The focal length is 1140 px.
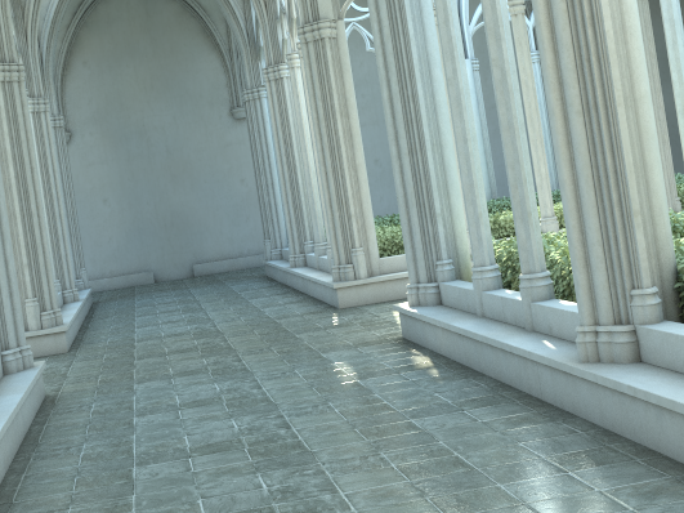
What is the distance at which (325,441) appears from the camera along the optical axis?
7845 mm

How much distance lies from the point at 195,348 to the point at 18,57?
26.4 ft

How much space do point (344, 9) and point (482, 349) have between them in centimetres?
828

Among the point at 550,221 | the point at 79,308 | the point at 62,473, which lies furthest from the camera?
the point at 79,308

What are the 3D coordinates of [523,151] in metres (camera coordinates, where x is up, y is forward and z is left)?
(0.83, 9.06, -1.42)

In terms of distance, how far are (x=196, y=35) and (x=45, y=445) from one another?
68.2 feet

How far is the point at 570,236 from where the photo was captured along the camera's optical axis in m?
7.42

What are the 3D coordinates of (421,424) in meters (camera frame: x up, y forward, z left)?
(-1.15, 7.96, -0.54)

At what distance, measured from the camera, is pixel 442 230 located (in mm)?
11703

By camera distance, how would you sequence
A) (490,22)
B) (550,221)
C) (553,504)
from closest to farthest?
(553,504) → (490,22) → (550,221)

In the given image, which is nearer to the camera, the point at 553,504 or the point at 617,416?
the point at 553,504

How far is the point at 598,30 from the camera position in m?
7.11

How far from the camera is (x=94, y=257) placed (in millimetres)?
28269

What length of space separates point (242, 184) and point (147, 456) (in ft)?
69.0

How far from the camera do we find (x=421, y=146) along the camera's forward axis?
1168cm

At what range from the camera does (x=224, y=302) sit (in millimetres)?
19941

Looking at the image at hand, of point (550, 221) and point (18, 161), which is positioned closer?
point (18, 161)

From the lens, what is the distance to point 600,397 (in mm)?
7160

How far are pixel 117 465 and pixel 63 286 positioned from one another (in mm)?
12733

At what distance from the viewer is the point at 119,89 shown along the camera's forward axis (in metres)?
28.2

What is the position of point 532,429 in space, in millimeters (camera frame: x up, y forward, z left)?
(-1085, 7385, -1193)

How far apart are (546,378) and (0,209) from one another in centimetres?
587
